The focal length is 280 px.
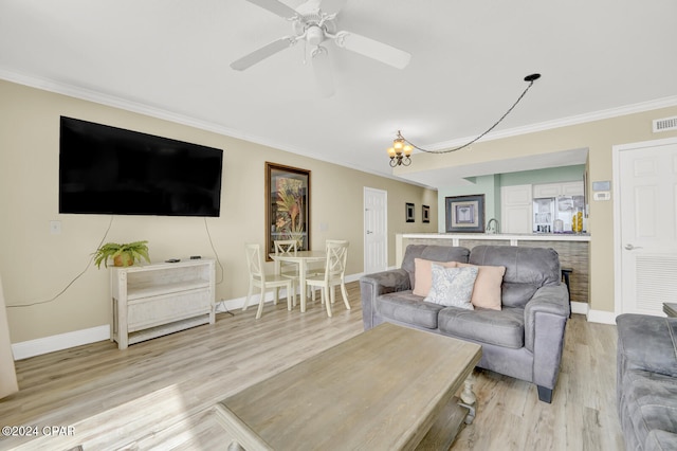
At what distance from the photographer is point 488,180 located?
6.16m

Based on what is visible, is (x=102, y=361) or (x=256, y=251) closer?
(x=102, y=361)

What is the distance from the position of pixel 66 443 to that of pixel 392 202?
656 cm

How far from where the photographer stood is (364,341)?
1.73 m

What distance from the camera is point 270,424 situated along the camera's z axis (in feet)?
3.31

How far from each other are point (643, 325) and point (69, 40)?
406 centimetres

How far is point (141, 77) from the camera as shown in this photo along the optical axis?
8.23 ft

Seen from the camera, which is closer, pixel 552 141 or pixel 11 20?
pixel 11 20

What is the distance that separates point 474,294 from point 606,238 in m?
2.21

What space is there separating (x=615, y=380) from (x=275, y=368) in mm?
2496

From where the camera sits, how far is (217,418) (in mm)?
1063

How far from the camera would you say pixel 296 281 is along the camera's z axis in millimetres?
4047

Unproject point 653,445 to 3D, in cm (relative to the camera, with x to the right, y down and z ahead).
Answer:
(96, 67, 85)

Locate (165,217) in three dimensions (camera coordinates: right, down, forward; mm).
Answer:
(-2031, -93, 3299)

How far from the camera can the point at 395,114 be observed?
336 cm

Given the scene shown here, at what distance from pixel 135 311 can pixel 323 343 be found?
184 cm

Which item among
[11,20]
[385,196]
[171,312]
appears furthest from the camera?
[385,196]

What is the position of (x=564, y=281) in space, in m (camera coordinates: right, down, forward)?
(2.93, 0.72, 3.64)

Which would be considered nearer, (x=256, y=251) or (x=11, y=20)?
(x=11, y=20)

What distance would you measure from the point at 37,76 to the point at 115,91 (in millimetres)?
548

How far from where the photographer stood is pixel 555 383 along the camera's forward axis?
1804mm

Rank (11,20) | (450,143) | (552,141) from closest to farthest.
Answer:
1. (11,20)
2. (552,141)
3. (450,143)

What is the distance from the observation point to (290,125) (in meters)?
3.71
